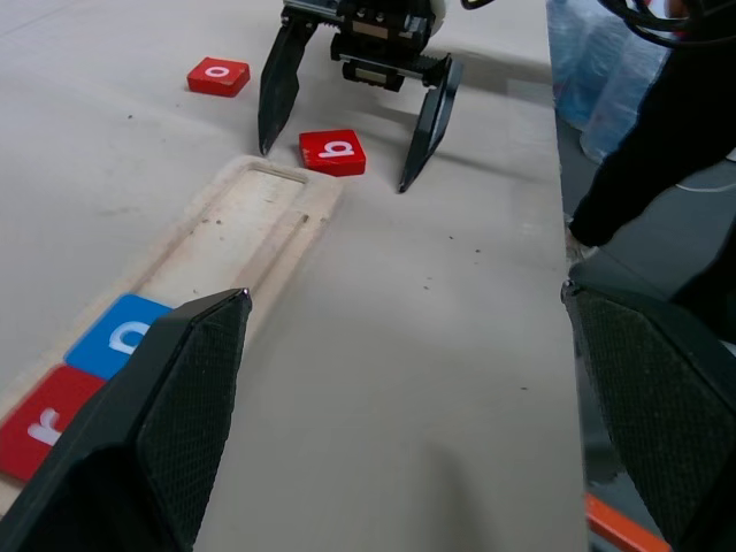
<question>Which is the more distant of the point at (303, 129) and the point at (455, 278)?</question>
<answer>the point at (303, 129)</answer>
<question>Measure the point at (194, 367) to the point at (639, 441), straight line. No need to be exact.</question>
<answer>7 cm</answer>
<question>What's the depth of the point at (198, 429) in this frame? No need to be exact.</question>
<answer>7 cm</answer>
<question>Tell me the distance from the camera to the point at (649, 497). No need to be exact.</question>
<answer>7 cm</answer>
<question>Checking: how far is the point at (639, 441) from my camera right now? No need to be exact.</question>
<answer>8 cm</answer>
<question>Determine whether the point at (194, 367) is located at a distance greater than 9 cm from the camera. Answer yes or no.</question>
<answer>no</answer>
